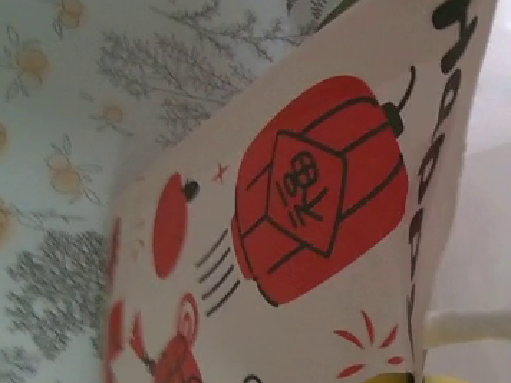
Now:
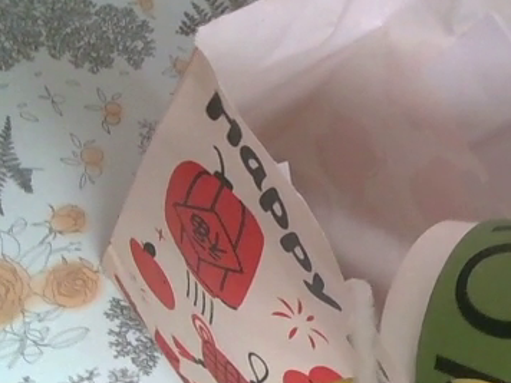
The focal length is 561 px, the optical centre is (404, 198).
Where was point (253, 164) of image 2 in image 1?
moved
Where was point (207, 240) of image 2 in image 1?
moved
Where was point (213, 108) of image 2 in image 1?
moved
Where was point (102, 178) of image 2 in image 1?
[40, 92]
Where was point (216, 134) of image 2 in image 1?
moved
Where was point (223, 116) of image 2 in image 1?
moved
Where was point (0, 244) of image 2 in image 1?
out of view
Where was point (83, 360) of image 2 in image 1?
out of view
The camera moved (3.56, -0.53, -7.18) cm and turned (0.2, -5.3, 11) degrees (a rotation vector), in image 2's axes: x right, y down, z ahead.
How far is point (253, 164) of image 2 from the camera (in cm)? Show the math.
In image 1: it moved, so can't triangulate
Depth ≈ 14.0 cm
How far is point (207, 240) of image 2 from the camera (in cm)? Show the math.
In image 1: it moved, so can't triangulate
Depth ≈ 18.4 cm
